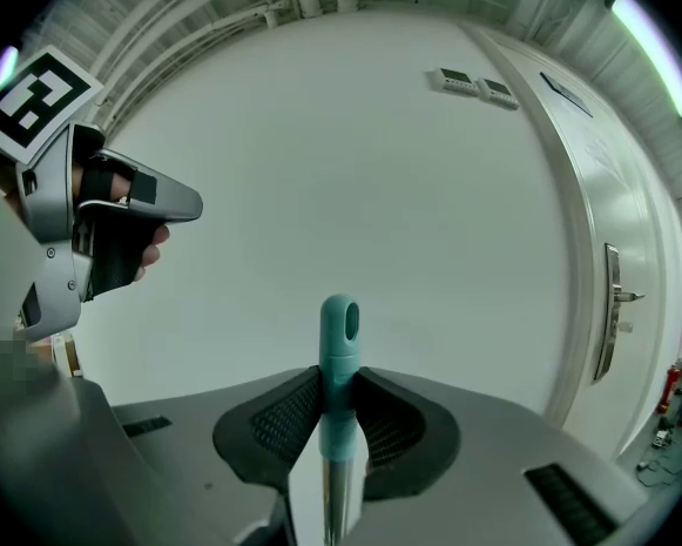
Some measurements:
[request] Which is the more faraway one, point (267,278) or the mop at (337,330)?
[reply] Farther: point (267,278)
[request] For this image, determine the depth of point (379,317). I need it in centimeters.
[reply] It's 24.2 centimeters away.
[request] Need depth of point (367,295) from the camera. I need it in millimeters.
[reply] Its depth is about 246 millimeters.
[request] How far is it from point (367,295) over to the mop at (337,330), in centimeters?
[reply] It's about 15.6 centimeters.
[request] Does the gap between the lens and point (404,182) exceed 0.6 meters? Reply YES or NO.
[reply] NO
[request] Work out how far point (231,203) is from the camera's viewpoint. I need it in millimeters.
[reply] About 290 millimeters.
